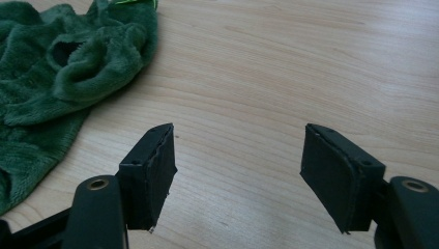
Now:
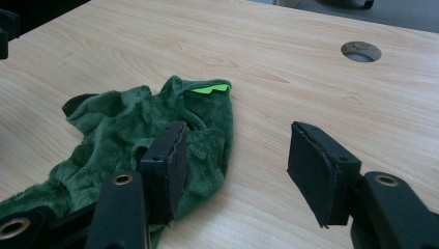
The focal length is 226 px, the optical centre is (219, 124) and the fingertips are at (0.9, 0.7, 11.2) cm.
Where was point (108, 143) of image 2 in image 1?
[20, 45]
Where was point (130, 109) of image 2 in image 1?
[50, 22]
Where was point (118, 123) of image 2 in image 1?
[33, 29]
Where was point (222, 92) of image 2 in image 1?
[146, 2]
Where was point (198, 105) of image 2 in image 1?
[121, 13]
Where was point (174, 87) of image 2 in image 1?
[99, 5]
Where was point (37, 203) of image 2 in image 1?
out of view
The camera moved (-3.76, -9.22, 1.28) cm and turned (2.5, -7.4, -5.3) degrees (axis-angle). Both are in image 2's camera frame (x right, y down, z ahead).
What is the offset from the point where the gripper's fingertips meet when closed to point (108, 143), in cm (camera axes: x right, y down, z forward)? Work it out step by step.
In image 1: (20, 45)
Lens distortion: small
With the camera's turn undone = (20, 45) rotated by (-2.5, 7.4, 5.3) degrees = (76, 48)
Parallax in y = 48 - 143 = -95 px
Pixels from centre = 48 - 124 = -76 px
Depth = (focal length × move down - pixels from centre × move ahead) / parallax = (226 × (-9.22) - (-76) × 1.28) / (-95) = (-2083.72 - (-97.28)) / (-95) = -1986.44 / (-95) = 20.9 cm
Right of the camera = (x - centre x) × depth / focal length = (108 - 219) × 20.9 / 226 = -10.3 cm
Down from the camera = (y - centre y) × depth / focal length = (143 - 124) × 20.9 / 226 = 1.8 cm
Offset = (right, down, depth) - fingertips = (-10.3, 1.8, 20.9) - (0.9, 0.7, 11.2) = (-11.2, 1.1, 9.7) cm
Is that point where the fingertips would close? no
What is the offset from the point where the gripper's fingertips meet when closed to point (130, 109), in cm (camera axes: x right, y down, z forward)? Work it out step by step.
In image 1: (50, 22)
Lens distortion: small
With the camera's turn undone = (50, 22) rotated by (-2.5, 7.4, 5.3) degrees = (103, 29)
Parallax in y = 29 - 109 = -80 px
Pixels from centre = 29 - 124 = -95 px
Depth = (focal length × move down - pixels from centre × move ahead) / parallax = (226 × (-9.22) - (-95) × 1.28) / (-80) = (-2083.72 - (-121.6)) / (-80) = -1962.12 / (-80) = 24.5 cm
Right of the camera = (x - centre x) × depth / focal length = (130 - 219) × 24.5 / 226 = -9.6 cm
Down from the camera = (y - centre y) × depth / focal length = (109 - 124) × 24.5 / 226 = -1.6 cm
Offset = (right, down, depth) - fingertips = (-9.6, -1.6, 24.5) - (0.9, 0.7, 11.2) = (-10.5, -2.3, 13.3) cm
Is that point where the fingertips would close? no
